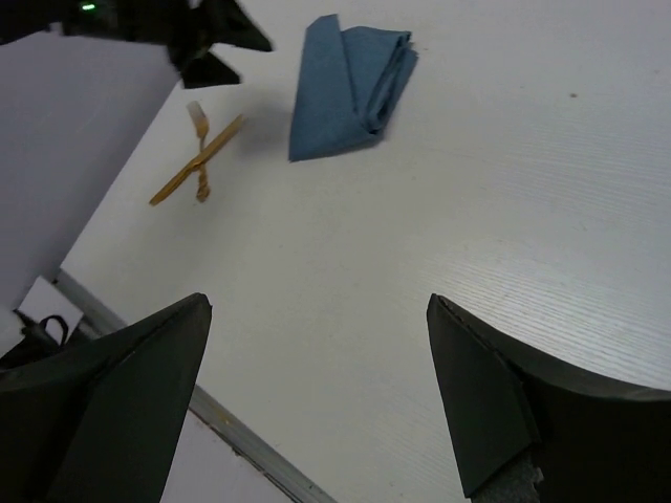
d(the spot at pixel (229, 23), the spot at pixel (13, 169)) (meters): 0.51
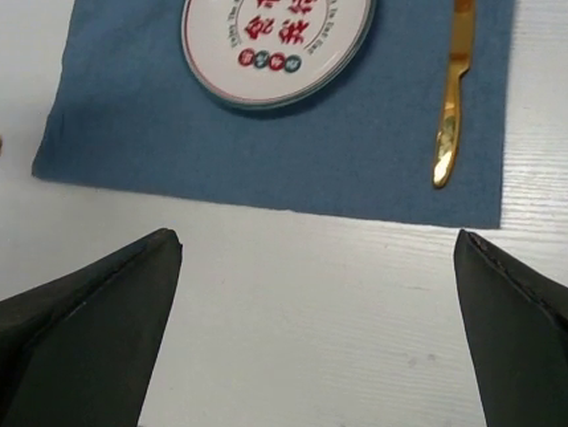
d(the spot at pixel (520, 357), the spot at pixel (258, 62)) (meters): 0.44
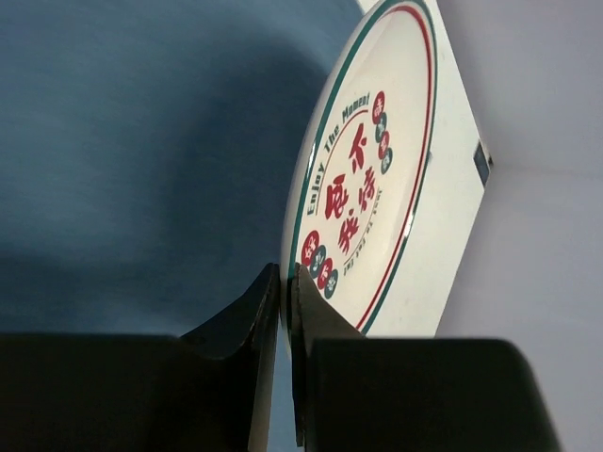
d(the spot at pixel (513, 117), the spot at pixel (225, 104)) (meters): 0.50
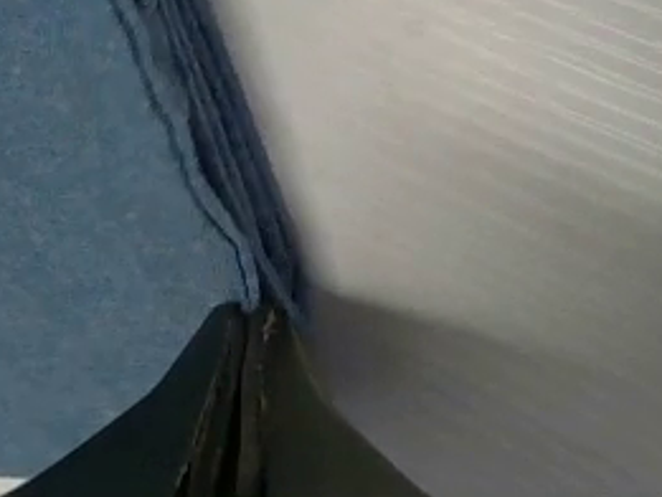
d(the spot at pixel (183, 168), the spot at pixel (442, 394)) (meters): 0.05
